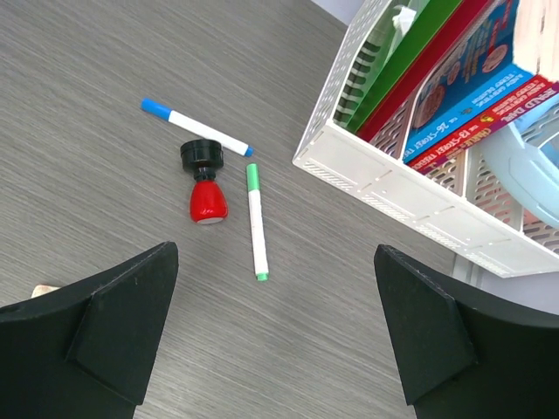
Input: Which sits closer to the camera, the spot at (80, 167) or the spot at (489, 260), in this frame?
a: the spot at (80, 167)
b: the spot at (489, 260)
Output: a
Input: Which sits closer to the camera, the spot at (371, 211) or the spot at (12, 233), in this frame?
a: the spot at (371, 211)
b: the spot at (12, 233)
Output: b
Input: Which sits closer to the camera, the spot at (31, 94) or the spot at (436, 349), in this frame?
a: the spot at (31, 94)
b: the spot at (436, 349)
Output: b
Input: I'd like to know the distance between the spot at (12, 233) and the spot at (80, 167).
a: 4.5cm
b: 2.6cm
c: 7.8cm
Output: c
